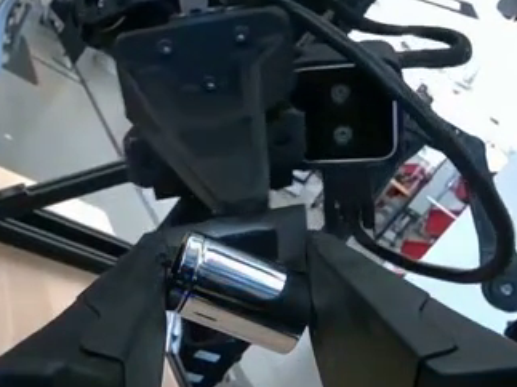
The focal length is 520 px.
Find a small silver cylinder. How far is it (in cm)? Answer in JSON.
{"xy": [231, 288], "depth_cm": 9.9}
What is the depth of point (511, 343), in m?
0.063
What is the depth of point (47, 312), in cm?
51.3
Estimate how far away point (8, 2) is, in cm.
236.2
